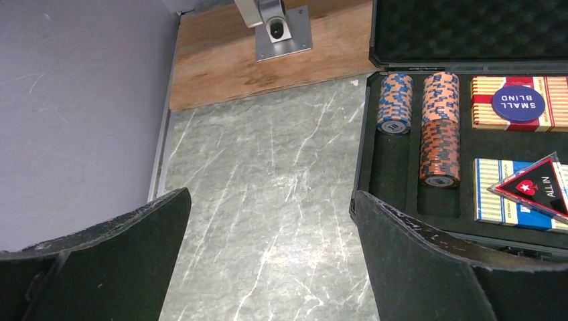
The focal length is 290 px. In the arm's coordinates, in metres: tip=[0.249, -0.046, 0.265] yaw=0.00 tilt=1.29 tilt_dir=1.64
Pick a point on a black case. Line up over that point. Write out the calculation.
Black case: at (470, 38)
Spot straight below the gripper: (326, 249)
Gap right in the image ≈ 0.198 m
Gap up in the image ≈ 0.240 m
Image right, in the arm's axes = (cos(yaw), sin(yaw)) = (cos(0.00), sin(0.00)) = (1.000, 0.000)
Image up, in the arm's axes = (-sin(yaw), cos(yaw)) = (0.000, 1.000)
Move = gap right × image right + gap up × image up = 0.198 × (1.000, 0.000) + 0.240 × (0.000, 1.000) = (0.198, 0.240) m
New position = tip + move = (0.249, -0.046) + (0.198, 0.240) = (0.447, 0.194) m
Distance to move = √(0.198² + 0.240²) = 0.311 m
Lined up before the move (within 0.02 m)? 0.311 ≥ 0.02, so no
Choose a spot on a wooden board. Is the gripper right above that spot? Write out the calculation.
Wooden board: at (220, 75)
Spot straight below the gripper: (326, 249)
Gap right in the image ≈ -0.175 m
Gap up in the image ≈ 0.303 m
Image right, in the arm's axes = (cos(yaw), sin(yaw)) = (cos(0.00), sin(0.00)) = (1.000, 0.000)
Image up, in the arm's axes = (-sin(yaw), cos(yaw)) = (0.000, 1.000)
Move = gap right × image right + gap up × image up = -0.175 × (1.000, 0.000) + 0.303 × (0.000, 1.000) = (-0.175, 0.303) m
New position = tip + move = (0.249, -0.046) + (-0.175, 0.303) = (0.074, 0.257) m
Distance to move = √((-0.175)² + 0.303²) = 0.350 m
Lined up (within 0.02 m)? 0.350 ≥ 0.02, so no
